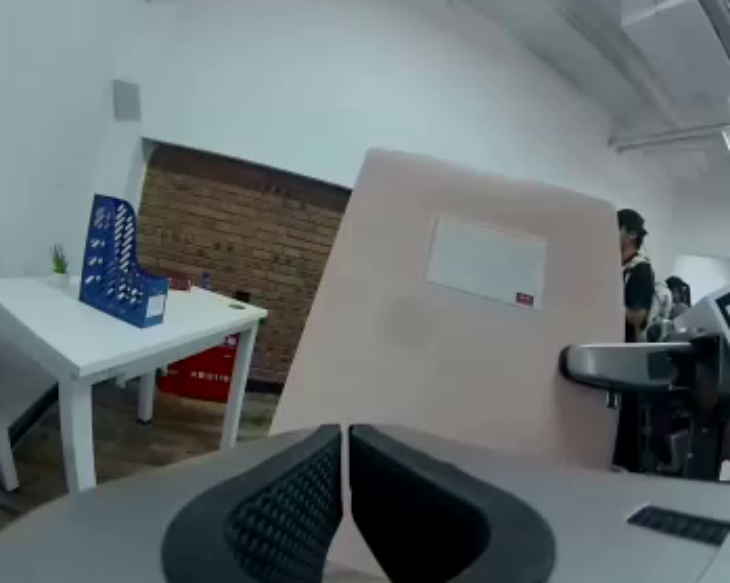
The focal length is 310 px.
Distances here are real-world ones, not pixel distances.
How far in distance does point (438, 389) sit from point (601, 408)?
4.77 inches

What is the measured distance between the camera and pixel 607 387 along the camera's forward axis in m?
0.19

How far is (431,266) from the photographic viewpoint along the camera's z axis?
225mm

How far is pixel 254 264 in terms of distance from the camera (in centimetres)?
178.9

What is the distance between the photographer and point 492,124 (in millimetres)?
1997

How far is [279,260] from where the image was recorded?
1840 mm

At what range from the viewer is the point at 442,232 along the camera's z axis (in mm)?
233

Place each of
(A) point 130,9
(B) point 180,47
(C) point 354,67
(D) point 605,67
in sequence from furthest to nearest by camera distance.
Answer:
(D) point 605,67, (C) point 354,67, (B) point 180,47, (A) point 130,9

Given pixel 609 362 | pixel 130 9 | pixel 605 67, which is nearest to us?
pixel 609 362

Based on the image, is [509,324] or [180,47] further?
[180,47]

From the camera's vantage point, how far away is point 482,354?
0.21 meters

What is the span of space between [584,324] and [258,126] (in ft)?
5.81

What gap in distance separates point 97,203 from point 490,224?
3.021 feet

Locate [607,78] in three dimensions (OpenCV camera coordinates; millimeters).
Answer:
(2113, -1767, 2009)

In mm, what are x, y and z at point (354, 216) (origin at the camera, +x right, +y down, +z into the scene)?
(-8, -59, 242)

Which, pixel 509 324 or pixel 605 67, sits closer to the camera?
pixel 509 324

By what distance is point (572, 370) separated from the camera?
0.20 m

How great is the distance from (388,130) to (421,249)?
1.81 meters

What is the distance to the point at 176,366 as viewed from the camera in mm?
1560

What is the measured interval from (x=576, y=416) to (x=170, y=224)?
192.3cm

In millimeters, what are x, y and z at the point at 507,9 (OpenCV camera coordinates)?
(1080, -2018, 1705)

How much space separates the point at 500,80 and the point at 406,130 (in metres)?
0.94

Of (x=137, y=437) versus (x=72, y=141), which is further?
(x=137, y=437)
